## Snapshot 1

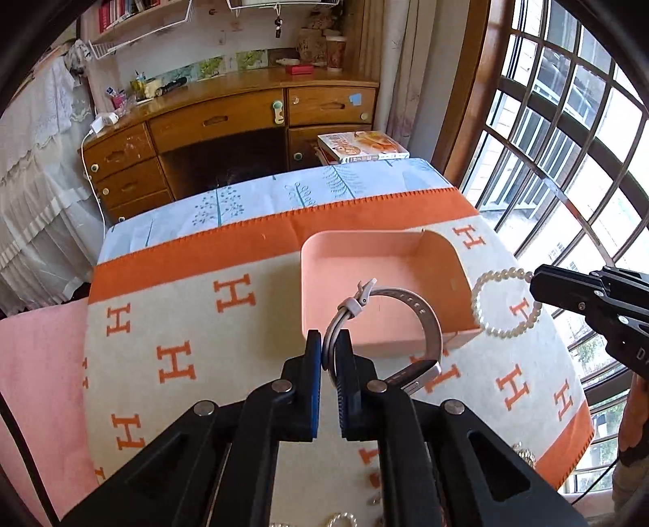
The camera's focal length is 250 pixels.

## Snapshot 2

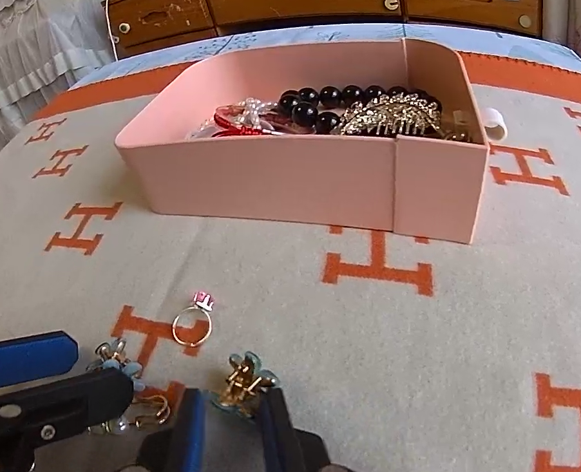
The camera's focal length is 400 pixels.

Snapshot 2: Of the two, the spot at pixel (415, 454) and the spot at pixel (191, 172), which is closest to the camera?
spot at pixel (415, 454)
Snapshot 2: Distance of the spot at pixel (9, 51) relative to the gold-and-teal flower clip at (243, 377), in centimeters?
151.1
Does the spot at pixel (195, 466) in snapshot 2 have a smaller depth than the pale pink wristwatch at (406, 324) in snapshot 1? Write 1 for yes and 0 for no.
1
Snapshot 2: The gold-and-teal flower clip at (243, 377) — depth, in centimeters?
12.6
